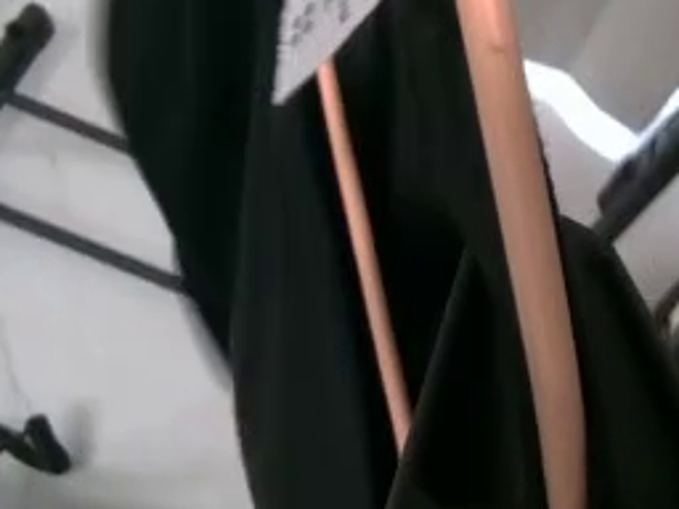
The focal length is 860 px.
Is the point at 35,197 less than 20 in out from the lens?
No
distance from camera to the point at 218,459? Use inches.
39.7 in or so.
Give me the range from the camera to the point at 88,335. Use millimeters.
Estimated at 1041 mm.
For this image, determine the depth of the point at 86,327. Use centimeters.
I'd estimate 104.4 cm.
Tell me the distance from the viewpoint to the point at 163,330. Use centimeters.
It's roughly 105.1 cm from the lens.
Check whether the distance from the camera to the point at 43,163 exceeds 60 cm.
Yes
